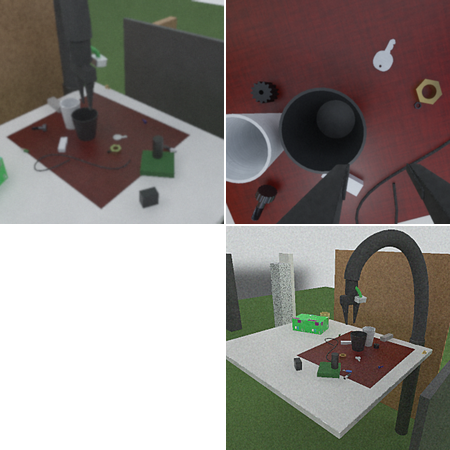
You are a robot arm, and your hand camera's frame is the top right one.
(1) Tell me which way, left or right, the TCP should go for the cup @ column 322, row 129.
Solution: left
(2) Checking: how far is the nut @ column 419, row 105 from my camera right now?
Solution: ~10.6 in
(3) Please report the distance between the fingertips and the bolt @ column 263, row 198.
Solution: ~8.9 in
(4) Along the gripper's pointing direction, would the gear @ column 264, row 92 lie beyond a 10 in advance?
Solution: no
(5) Are the gripper fingertips closer than 5 in to the key @ column 384, row 58?
Solution: no
(6) sideways + vertical offset from gripper axis to the nut @ column 419, row 105
Solution: right 2.9 in, up 1.1 in
(7) Project the fingertip-to-cup @ column 322, row 129 vector onto the approach axis: how long is it?
Solution: ~5.8 in
